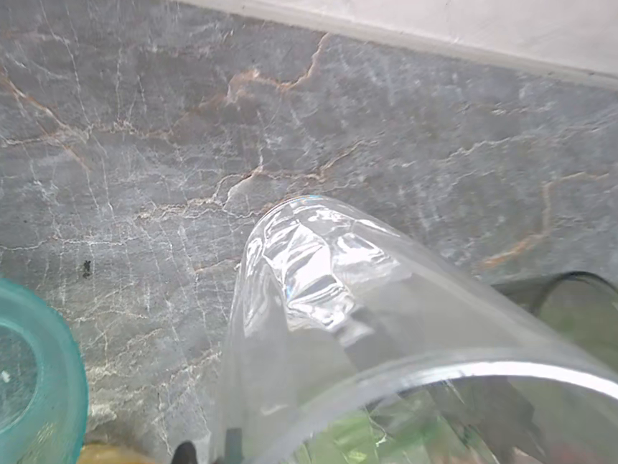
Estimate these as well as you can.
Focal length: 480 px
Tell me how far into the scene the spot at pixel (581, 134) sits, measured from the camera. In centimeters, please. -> 50.9
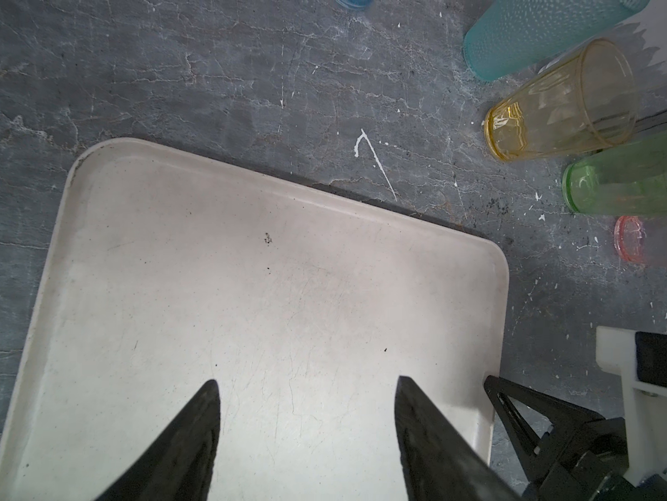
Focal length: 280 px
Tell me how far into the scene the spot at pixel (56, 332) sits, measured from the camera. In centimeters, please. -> 16.3
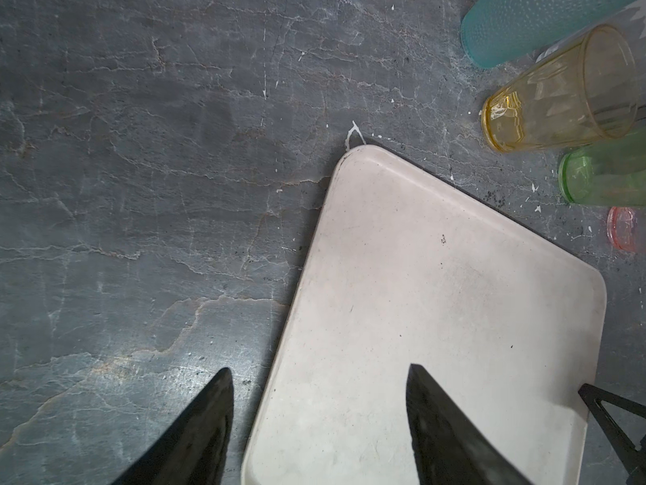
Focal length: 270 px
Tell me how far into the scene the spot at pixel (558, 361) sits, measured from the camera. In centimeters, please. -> 33.5
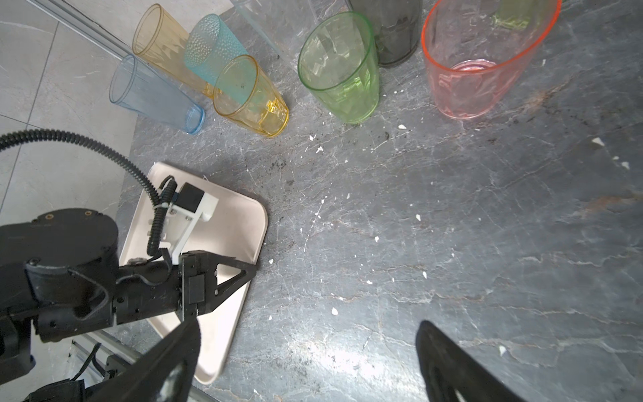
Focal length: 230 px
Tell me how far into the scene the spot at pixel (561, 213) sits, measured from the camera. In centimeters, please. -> 19.5
